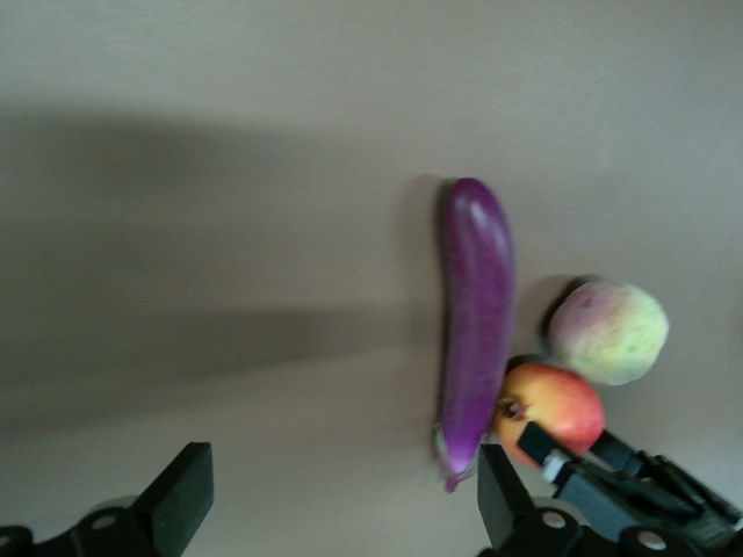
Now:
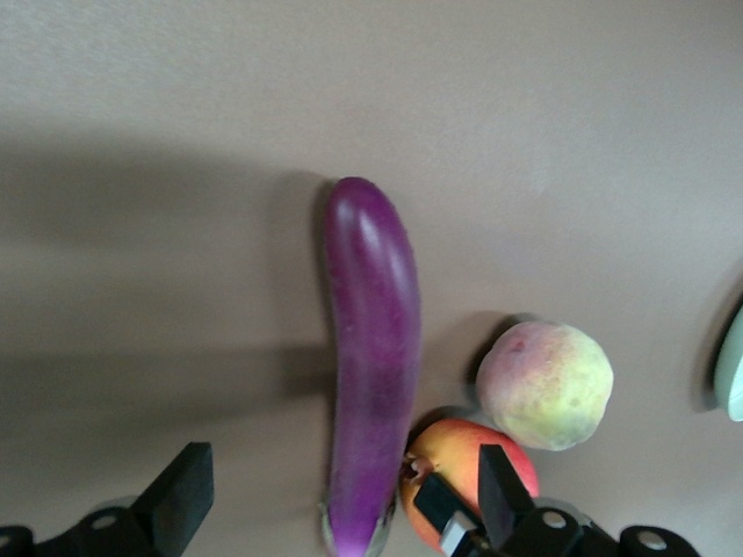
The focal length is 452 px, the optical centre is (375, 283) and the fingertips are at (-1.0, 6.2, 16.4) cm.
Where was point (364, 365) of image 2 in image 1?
[475, 316]
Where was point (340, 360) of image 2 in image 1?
[455, 312]
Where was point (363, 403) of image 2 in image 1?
[474, 345]
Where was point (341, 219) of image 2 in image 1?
[460, 210]
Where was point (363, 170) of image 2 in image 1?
[468, 168]
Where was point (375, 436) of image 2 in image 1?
[482, 370]
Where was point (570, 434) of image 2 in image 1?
[626, 373]
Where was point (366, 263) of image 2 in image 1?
[478, 242]
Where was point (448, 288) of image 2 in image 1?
[527, 256]
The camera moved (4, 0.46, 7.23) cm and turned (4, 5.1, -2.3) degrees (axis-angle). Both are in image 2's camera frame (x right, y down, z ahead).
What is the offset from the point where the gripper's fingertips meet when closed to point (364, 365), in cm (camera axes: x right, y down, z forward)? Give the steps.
Match in image 1: (475, 316)
Lens distortion: small
With the camera's turn undone = (475, 316) rotated by (-4, -5.1, 2.3) degrees = (432, 350)
Shift in x = 432 - 364 = 68 px
Pixels from centre = 432 - 375 = 57 px
Depth = (focal length · move right - pixels from centre · move ahead) / shift = (452 · 4 - 57 · 7.23) / 68 = (1808 - 412.11) / 68 = 1395.89 / 68 = 20.5 cm
Right of the camera = (x - centre x) · depth / focal length = (364 - 375) · 20.5 / 452 = -0.5 cm
Down from the camera = (y - centre y) · depth / focal length = (365 - 283) · 20.5 / 452 = 3.7 cm
Offset = (right, down, depth) - fingertips = (-0.5, 3.7, 20.5) - (-1.0, 6.2, 16.4) = (0.5, -2.5, 4.1) cm
Between the fingers? no
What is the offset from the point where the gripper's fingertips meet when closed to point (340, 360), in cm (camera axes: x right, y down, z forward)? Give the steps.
Match in image 1: (455, 312)
Lens distortion: small
With the camera's turn undone = (455, 312) rotated by (-4, -5.1, 2.3) degrees = (413, 346)
Shift in x = 413 - 340 = 73 px
Pixels from centre = 413 - 375 = 38 px
Depth = (focal length · move right - pixels from centre · move ahead) / shift = (452 · 4 - 38 · 7.23) / 73 = (1808 - 274.74) / 73 = 1533.26 / 73 = 21.0 cm
Right of the camera = (x - centre x) · depth / focal length = (340 - 375) · 21.0 / 452 = -1.6 cm
Down from the camera = (y - centre y) · depth / focal length = (360 - 283) · 21.0 / 452 = 3.6 cm
Offset = (right, down, depth) - fingertips = (-1.6, 3.6, 21.0) - (-1.0, 6.2, 16.4) = (-0.6, -2.6, 4.6) cm
Between the fingers? no
